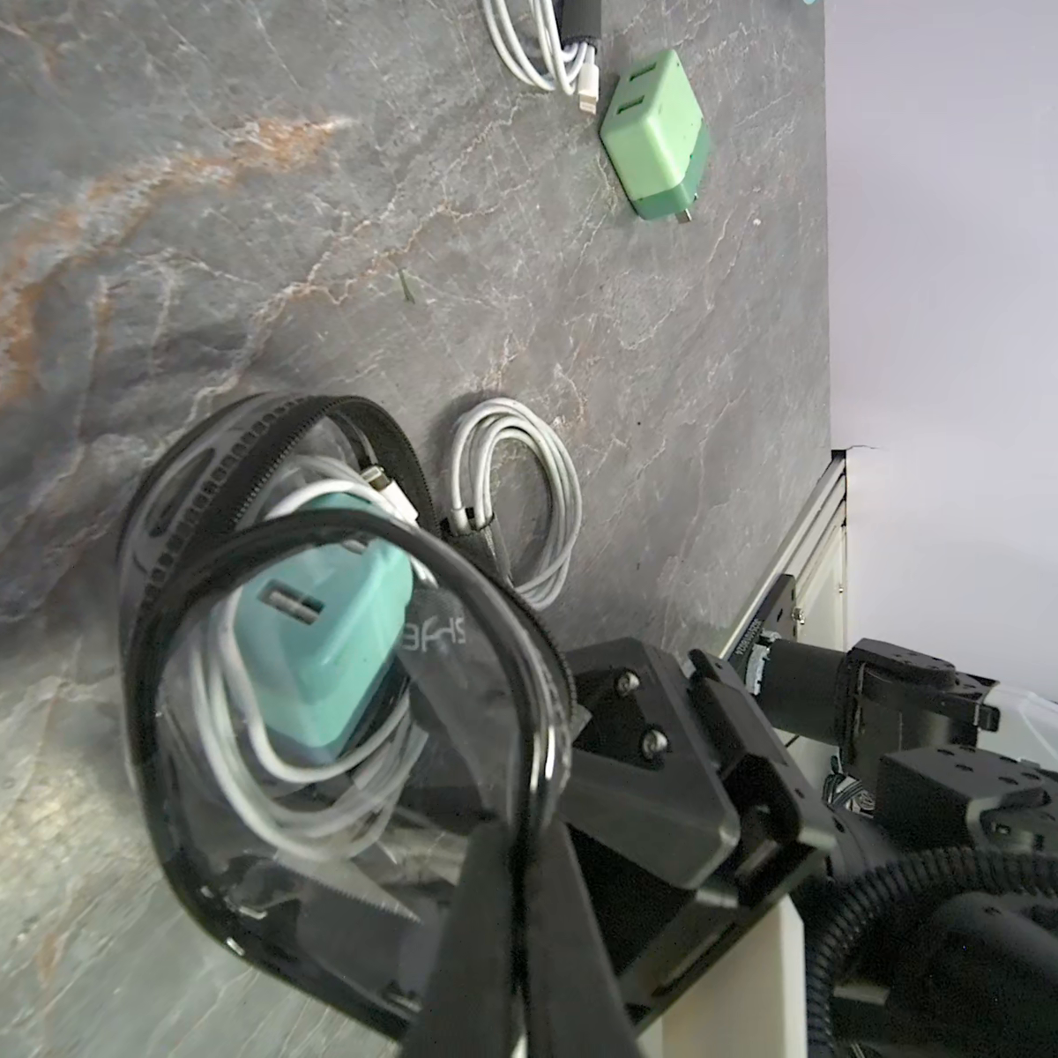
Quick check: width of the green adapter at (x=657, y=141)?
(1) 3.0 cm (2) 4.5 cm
2

